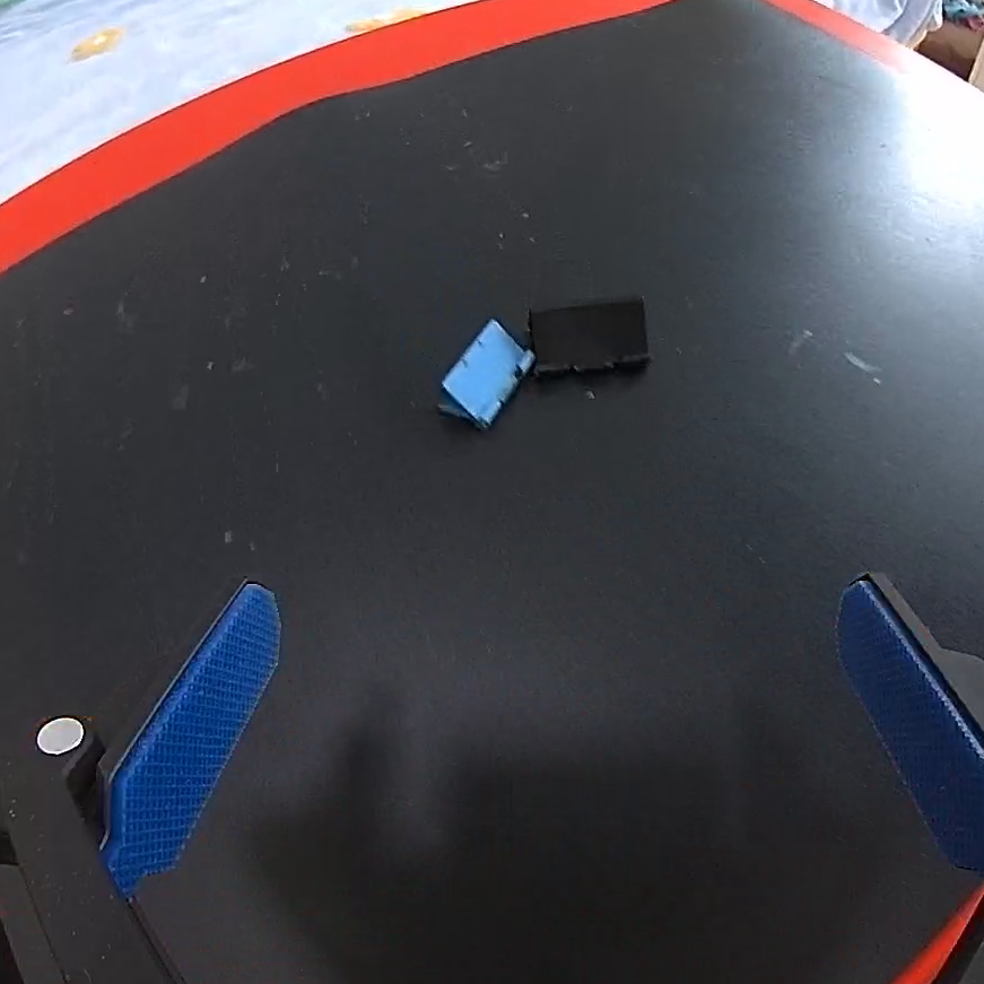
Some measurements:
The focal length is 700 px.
Please estimate the real-world length of the small black block at (590, 337), taking its longest visible dimension. Report lengths in millimetres. Roughly is fine. Answer in JSON. Answer: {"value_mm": 41}
I'd like to know the width of the small black block at (590, 337). Report lengths in millimetres. Roughly is fine. Answer in JSON. Answer: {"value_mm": 25}
Between the small blue block at (482, 376) and the light blue sheet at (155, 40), which is further from where the shot was taken? Answer in JSON. Answer: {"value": "light blue sheet"}
